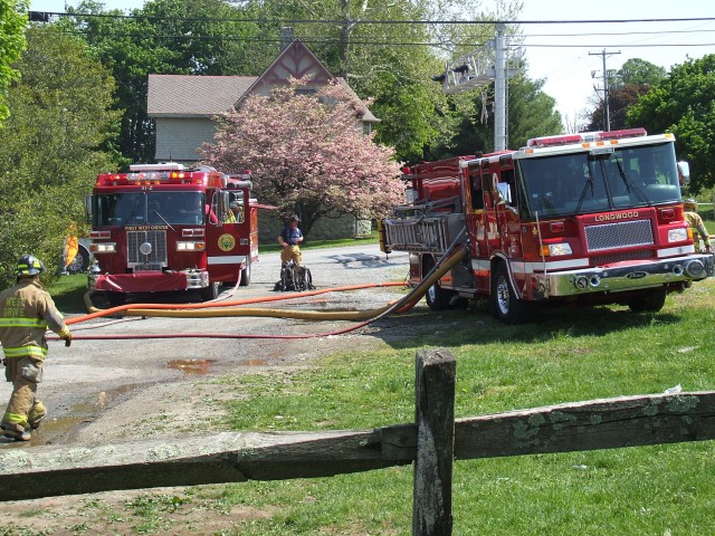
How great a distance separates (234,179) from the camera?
82.0 feet

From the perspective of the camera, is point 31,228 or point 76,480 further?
point 31,228

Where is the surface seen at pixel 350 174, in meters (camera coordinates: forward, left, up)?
(42.75, 0.30, 3.84)

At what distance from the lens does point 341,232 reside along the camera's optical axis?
48.3 meters

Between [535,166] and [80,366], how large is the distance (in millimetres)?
6727

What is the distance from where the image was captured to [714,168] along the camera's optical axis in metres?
46.3

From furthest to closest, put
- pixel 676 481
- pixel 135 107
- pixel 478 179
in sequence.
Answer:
pixel 135 107 > pixel 478 179 > pixel 676 481

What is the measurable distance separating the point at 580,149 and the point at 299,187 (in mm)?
28933

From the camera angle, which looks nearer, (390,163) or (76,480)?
(76,480)

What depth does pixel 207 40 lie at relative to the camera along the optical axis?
75.3 m

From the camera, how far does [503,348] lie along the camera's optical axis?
42.6ft

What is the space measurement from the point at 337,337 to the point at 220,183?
304 inches

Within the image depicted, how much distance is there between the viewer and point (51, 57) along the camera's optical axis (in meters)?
46.9

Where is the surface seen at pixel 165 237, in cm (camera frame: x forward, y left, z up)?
(2130, 393, 63)

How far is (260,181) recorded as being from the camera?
4238 cm

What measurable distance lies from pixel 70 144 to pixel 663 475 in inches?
1186

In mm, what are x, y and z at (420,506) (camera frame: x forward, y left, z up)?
(3982, -242, -916)

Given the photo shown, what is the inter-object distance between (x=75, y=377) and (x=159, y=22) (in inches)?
2750

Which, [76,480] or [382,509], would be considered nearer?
[76,480]

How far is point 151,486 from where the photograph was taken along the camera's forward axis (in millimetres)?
3961

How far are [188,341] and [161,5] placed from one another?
64.6 m

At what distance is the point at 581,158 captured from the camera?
14172 mm

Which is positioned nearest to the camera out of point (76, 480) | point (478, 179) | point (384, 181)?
point (76, 480)
